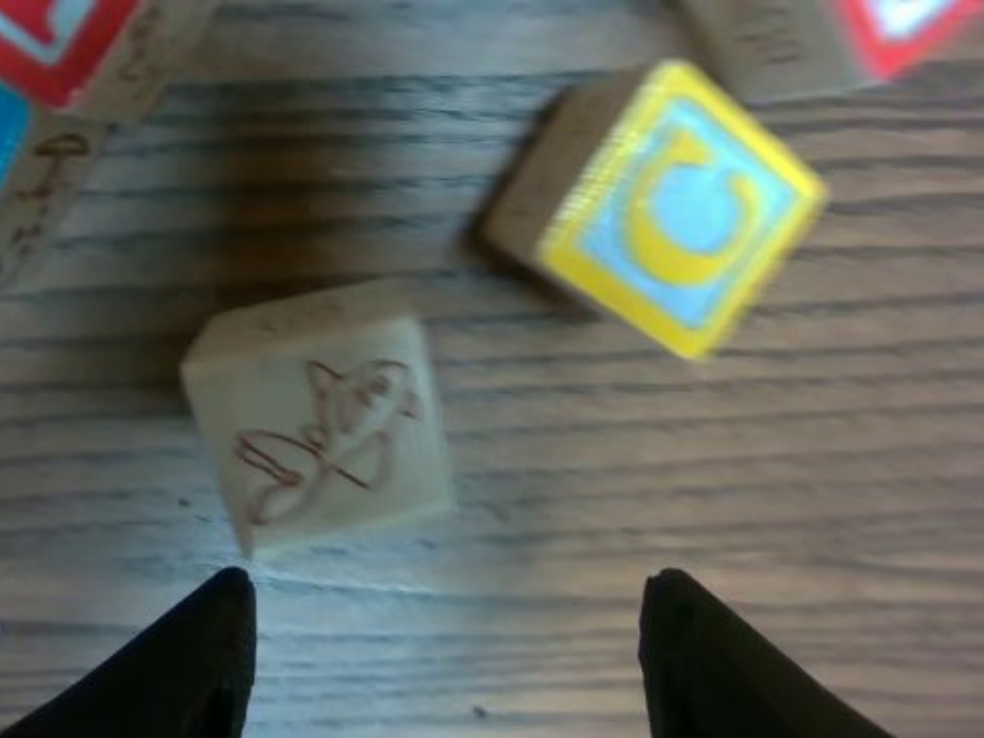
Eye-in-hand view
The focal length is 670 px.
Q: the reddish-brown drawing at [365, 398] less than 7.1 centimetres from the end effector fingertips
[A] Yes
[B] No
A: [A] Yes
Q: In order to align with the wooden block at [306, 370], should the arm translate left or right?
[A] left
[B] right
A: [A] left
